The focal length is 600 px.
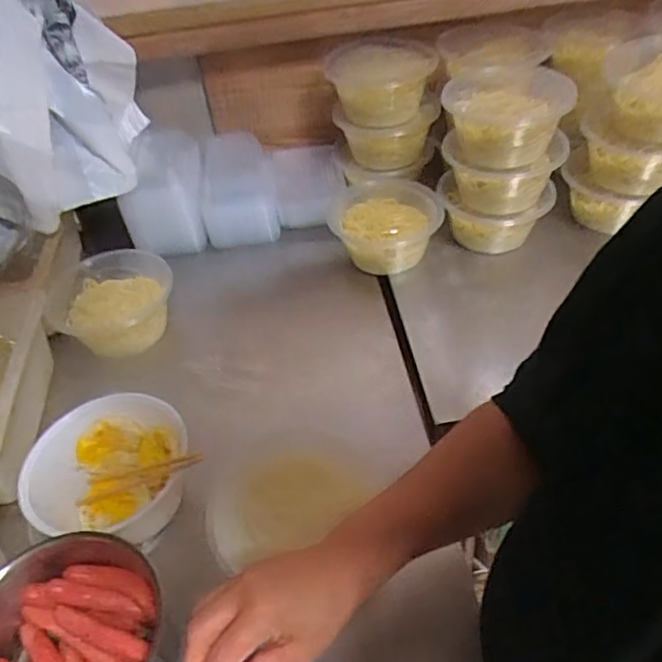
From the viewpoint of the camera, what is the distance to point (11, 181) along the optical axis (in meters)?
0.780

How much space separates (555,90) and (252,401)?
0.547 meters

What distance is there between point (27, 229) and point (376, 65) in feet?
1.889

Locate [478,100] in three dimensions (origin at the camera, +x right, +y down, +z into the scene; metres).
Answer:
(0.186, -0.291, 0.752)

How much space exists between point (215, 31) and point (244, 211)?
26.3 centimetres

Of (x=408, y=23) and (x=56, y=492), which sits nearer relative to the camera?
(x=56, y=492)

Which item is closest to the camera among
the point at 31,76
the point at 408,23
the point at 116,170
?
the point at 31,76

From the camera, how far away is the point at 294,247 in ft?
3.219

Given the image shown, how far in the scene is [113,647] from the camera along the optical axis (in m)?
0.512

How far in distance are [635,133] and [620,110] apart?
4.4 centimetres

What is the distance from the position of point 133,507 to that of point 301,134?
2.226ft

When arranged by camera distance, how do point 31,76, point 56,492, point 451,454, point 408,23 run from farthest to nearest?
point 408,23 → point 31,76 → point 56,492 → point 451,454

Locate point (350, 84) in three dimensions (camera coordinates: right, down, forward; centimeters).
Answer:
(2.9, -37.9, 91.4)

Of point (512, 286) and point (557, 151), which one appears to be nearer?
point (557, 151)

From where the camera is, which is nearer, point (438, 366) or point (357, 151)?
point (438, 366)

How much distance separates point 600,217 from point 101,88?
753 mm

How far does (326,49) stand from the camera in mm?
934

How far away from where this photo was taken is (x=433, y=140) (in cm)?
95.1

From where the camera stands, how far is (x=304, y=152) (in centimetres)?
100.1

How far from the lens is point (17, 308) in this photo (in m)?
0.774

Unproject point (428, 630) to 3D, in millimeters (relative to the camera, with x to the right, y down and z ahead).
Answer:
(102, 312, 622)

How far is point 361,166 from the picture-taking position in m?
0.947

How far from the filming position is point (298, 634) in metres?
0.397
